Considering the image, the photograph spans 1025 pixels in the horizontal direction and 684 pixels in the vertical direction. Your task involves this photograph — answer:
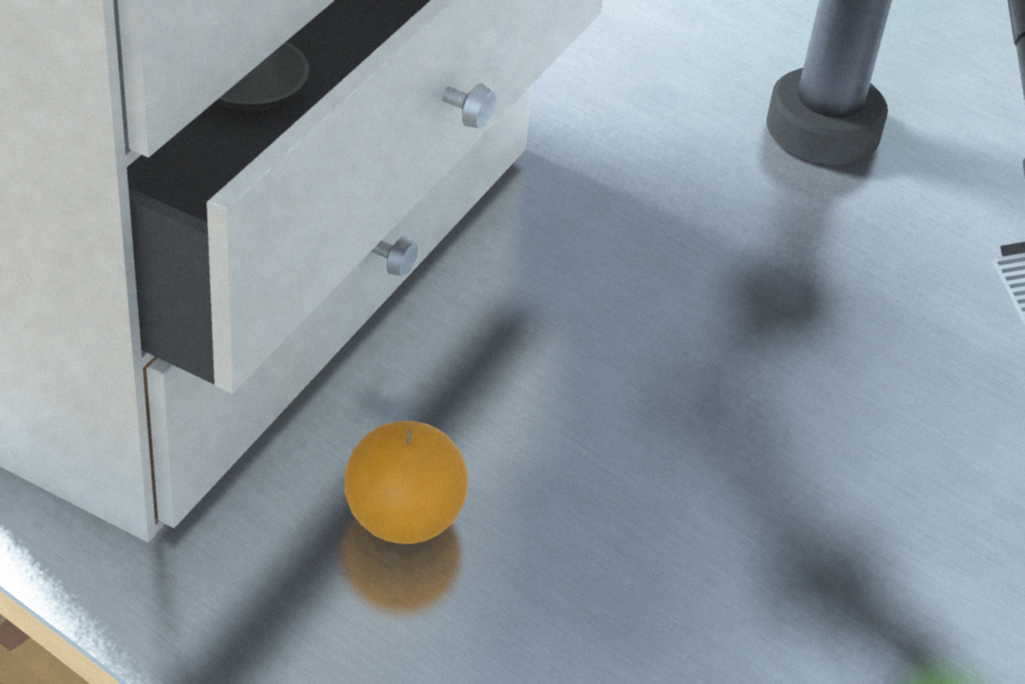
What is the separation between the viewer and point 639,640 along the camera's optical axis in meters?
1.118

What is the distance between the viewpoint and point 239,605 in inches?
43.80

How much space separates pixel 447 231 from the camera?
4.451ft

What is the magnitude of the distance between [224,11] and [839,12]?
23.76 inches

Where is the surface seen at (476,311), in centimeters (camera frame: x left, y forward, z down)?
(2.6, 131.5, -2.1)

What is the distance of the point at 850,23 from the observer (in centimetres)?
139.8

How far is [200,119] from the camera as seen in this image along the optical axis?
3.924 ft

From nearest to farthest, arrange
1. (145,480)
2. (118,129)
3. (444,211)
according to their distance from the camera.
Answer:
(118,129) < (145,480) < (444,211)

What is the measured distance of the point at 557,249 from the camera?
53.99 inches

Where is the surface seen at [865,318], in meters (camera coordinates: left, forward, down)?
(-0.257, 1.345, -0.017)

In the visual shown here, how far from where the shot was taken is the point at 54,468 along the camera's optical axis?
1144mm

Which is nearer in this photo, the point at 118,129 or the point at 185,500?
the point at 118,129

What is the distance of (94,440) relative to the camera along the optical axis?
1.101 metres

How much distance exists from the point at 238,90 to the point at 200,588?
33.0cm

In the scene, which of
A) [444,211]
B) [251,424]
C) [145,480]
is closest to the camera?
[145,480]

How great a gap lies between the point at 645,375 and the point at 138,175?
0.374 meters

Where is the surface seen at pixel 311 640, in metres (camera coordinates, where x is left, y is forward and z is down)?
(0.119, 1.098, 0.178)

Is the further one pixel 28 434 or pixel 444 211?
pixel 444 211

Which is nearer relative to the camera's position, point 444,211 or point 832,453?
point 832,453

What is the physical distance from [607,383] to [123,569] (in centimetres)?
35.5

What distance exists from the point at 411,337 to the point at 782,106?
382 mm

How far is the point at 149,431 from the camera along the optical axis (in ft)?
3.580

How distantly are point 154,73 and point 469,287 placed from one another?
1.496ft
